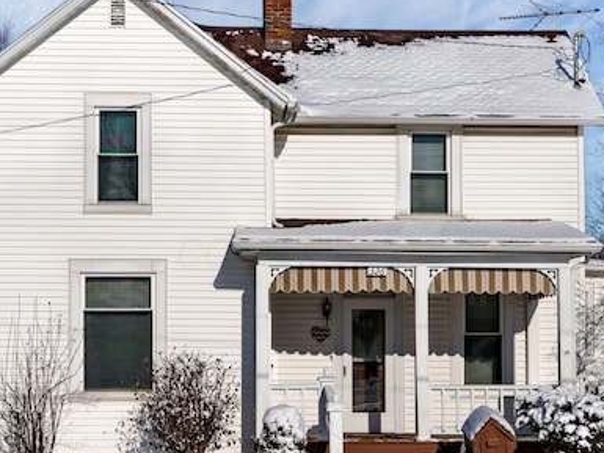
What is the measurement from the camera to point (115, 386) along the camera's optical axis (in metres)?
15.4

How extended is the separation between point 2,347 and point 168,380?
259 centimetres

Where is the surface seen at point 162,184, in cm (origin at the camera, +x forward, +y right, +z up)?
(1561, -207, 63)

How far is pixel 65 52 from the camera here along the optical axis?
15.6 metres

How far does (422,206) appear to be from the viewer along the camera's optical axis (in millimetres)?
17222

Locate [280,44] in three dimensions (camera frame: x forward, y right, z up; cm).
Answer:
(1947, -41, 334)

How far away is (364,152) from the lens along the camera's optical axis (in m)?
17.1

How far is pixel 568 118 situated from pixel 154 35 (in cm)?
659

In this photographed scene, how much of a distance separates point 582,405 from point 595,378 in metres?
4.71

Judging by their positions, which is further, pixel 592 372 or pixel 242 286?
pixel 592 372

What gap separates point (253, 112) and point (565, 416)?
6204 mm

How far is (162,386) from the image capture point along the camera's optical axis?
14797 millimetres

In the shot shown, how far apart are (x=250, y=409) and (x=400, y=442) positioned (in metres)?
2.31

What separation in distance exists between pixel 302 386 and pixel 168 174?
3.68 metres

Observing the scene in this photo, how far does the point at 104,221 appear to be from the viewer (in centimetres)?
1552

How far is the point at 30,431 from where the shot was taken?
15.0m

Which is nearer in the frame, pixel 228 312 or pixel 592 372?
pixel 228 312

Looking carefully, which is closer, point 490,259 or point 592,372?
point 490,259

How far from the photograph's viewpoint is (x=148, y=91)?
15.7 meters

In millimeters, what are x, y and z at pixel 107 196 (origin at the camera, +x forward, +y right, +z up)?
(15659, -2897, 444)

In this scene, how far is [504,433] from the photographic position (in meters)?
7.47
